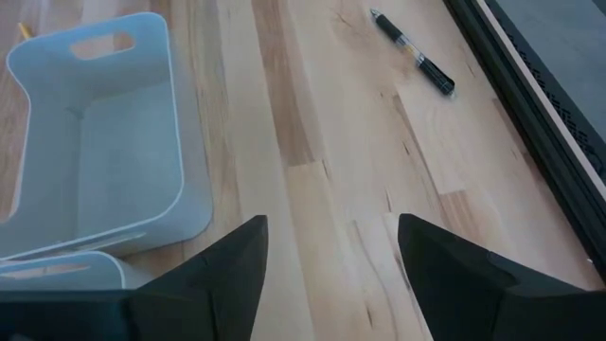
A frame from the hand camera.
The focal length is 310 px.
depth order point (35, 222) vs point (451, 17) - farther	point (451, 17)
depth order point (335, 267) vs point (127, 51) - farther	point (127, 51)
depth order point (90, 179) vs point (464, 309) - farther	point (90, 179)
